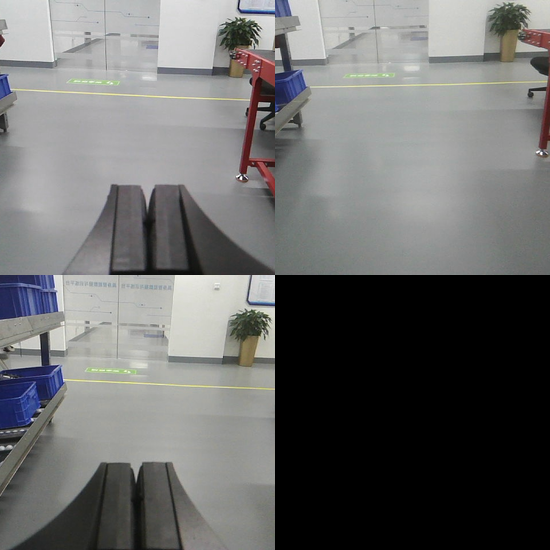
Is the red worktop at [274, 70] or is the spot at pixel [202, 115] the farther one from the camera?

spot at pixel [202, 115]

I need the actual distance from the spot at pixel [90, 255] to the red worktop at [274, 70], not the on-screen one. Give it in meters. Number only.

1.56

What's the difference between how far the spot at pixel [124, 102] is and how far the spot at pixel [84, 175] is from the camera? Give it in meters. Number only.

1.43

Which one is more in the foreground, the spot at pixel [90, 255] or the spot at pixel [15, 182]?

spot at pixel [90, 255]

